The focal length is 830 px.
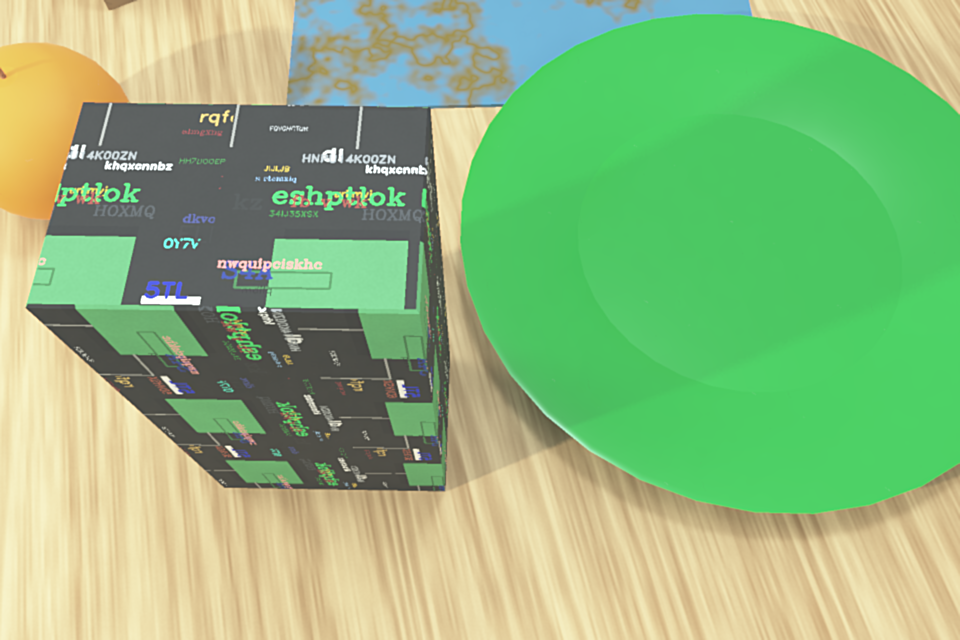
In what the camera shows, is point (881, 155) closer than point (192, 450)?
No

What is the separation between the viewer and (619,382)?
362 millimetres

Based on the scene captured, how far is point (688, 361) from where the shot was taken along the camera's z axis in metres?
0.373

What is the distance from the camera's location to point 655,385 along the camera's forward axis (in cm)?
36.4

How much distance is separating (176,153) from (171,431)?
0.108 m

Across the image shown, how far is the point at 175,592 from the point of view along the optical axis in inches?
13.23

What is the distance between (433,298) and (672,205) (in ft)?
0.650

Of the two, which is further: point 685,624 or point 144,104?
point 685,624

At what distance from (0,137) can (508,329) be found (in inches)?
9.03

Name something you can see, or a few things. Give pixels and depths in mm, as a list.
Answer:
- plate (728, 260): 395 mm

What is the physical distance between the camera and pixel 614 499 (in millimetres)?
352

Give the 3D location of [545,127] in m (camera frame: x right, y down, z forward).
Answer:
(0.033, -0.096, 0.418)

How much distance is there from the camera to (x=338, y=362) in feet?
0.741

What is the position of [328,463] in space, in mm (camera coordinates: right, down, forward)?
(-58, 55, 317)

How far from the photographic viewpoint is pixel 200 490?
0.354 metres

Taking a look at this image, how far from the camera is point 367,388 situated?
0.798 ft

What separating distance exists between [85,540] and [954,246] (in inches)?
16.08

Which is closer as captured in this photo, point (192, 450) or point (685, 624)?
point (192, 450)
